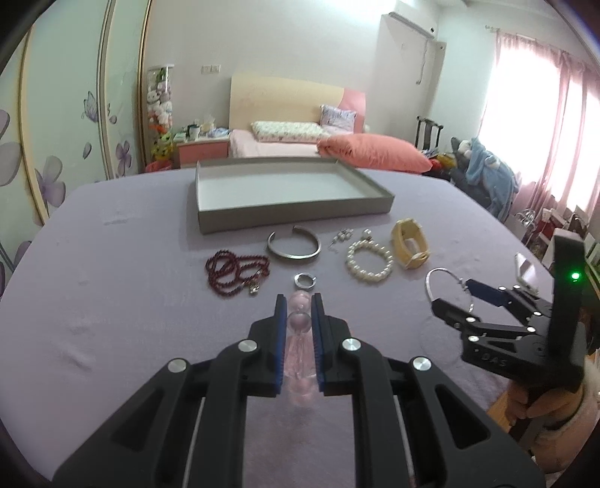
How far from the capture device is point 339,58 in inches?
72.86

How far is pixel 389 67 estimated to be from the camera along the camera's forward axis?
203.6 cm

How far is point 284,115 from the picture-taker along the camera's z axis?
2.048 meters

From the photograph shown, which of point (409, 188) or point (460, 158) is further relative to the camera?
point (460, 158)

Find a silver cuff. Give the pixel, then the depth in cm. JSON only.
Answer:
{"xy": [294, 246], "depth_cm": 29.2}

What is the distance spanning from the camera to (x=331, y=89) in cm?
202.0

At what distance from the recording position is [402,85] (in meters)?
2.228

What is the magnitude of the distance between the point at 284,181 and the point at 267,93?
1.959 meters

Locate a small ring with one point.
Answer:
(305,280)

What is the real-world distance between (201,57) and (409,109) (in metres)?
2.635

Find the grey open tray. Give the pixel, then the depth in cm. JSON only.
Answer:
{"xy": [293, 216], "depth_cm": 32.6}

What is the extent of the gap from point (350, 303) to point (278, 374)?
17.7cm

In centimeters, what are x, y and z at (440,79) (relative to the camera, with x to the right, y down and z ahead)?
(195.4, -229.5, 211.4)

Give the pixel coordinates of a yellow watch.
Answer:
(410,243)

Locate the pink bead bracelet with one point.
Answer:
(298,339)

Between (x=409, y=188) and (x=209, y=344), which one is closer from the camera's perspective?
(x=209, y=344)

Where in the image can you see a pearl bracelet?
[368, 263]

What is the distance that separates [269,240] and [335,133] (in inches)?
82.37

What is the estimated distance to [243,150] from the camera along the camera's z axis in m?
1.534

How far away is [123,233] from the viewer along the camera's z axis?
0.866 feet

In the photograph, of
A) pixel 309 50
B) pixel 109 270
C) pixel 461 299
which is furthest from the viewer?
pixel 309 50

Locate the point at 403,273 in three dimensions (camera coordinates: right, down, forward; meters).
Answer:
(0.137, 0.037, 0.279)

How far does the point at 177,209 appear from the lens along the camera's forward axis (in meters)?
0.326
